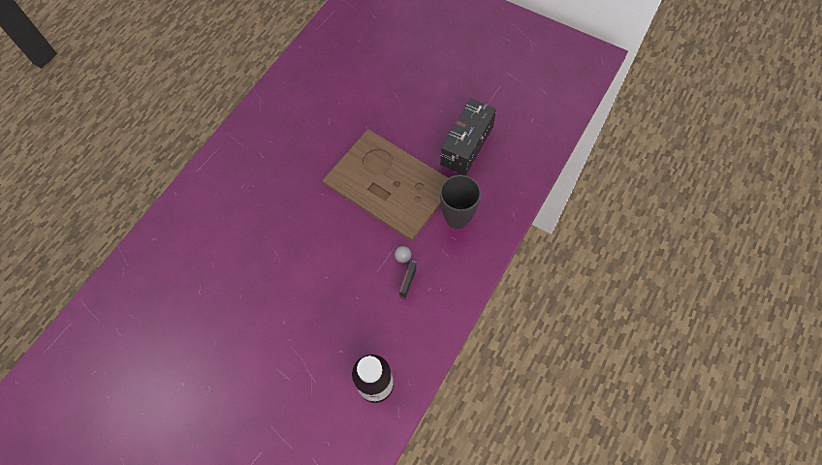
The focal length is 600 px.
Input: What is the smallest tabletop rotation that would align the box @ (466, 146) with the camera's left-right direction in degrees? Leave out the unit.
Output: 62
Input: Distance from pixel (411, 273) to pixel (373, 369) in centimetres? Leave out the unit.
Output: 17.6
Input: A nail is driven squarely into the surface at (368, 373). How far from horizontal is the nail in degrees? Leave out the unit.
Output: 90
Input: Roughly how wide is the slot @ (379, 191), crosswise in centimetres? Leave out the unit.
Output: 1.6
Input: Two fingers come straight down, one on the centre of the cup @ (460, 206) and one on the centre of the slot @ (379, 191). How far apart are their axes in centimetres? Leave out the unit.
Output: 13.0
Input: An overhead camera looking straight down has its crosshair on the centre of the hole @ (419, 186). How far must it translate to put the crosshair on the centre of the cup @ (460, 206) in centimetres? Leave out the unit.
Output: 7.8
